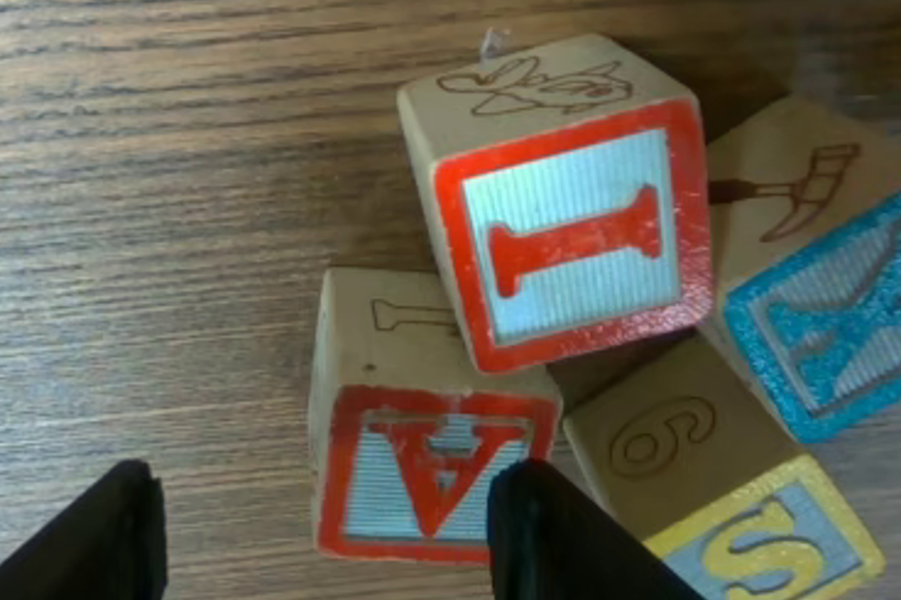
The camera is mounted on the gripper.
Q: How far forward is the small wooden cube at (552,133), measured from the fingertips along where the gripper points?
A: 0.4 in.
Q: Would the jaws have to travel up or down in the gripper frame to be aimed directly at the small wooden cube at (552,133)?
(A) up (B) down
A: A
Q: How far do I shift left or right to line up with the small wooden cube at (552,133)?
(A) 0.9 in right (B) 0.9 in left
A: A
